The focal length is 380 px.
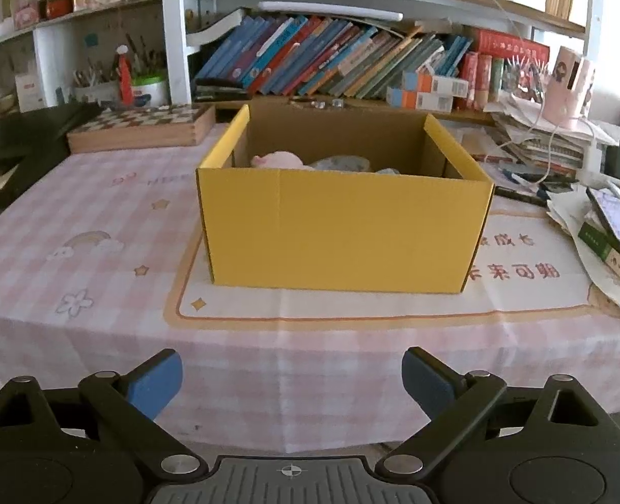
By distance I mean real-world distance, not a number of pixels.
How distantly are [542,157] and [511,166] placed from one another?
0.245 ft

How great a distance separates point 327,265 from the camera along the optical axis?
1.079 ft

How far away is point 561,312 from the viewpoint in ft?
1.076

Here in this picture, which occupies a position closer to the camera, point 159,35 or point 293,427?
point 293,427

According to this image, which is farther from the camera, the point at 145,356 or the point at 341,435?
the point at 341,435

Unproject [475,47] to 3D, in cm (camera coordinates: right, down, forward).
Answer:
(39.8, -48.9, 75.2)

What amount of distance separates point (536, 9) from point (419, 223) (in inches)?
28.40

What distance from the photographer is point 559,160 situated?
0.604m

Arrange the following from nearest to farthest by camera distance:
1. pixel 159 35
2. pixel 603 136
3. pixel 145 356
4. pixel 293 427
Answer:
pixel 145 356 < pixel 293 427 < pixel 603 136 < pixel 159 35

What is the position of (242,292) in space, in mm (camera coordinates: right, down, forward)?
(-62, 37, 343)

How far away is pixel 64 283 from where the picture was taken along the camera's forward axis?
13.42 inches

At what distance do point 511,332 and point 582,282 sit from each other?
6.16 inches

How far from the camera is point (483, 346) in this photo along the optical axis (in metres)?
0.295

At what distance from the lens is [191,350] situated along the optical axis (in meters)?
0.296

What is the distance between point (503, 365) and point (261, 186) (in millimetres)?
263

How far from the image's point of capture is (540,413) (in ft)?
0.213

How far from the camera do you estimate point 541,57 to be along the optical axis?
0.741m

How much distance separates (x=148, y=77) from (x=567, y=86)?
0.933m

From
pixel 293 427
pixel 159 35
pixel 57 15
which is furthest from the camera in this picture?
pixel 159 35

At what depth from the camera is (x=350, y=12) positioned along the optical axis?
27.41 inches

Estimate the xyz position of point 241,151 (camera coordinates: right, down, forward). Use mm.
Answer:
(-79, -117, 427)

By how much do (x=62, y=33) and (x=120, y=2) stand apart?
1.059 feet

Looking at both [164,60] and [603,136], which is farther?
[164,60]
